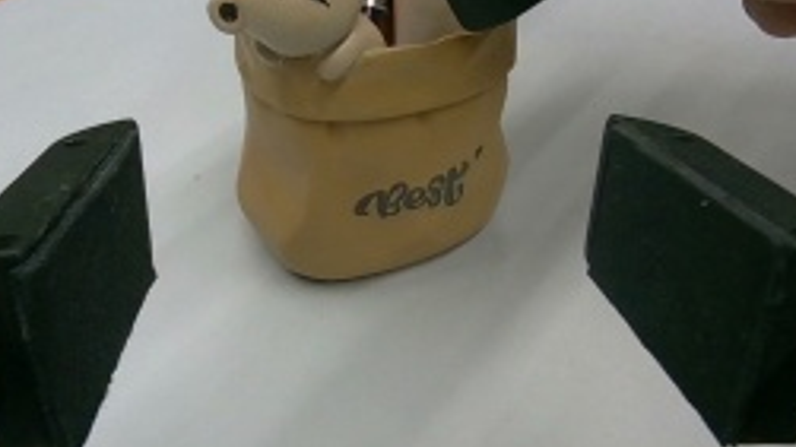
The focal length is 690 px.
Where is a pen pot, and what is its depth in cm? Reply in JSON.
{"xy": [372, 160], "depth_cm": 18.1}
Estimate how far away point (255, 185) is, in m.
0.208
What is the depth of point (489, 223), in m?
0.229
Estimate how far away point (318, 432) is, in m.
0.177
